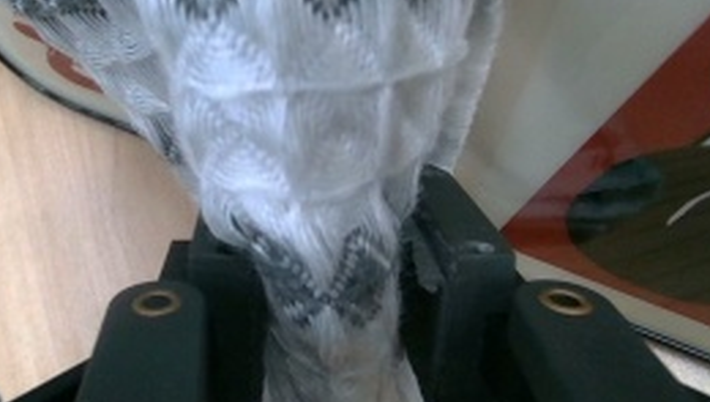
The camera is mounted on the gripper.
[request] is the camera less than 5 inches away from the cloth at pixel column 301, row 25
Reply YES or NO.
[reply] YES
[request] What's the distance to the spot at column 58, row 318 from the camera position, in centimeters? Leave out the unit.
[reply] 15.4
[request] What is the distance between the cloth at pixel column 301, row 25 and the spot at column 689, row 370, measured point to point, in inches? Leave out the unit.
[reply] 5.0
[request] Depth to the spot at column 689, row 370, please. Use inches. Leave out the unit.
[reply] 5.6
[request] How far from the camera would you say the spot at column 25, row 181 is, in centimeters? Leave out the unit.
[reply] 16.4
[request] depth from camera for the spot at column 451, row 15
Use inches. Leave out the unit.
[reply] 2.5
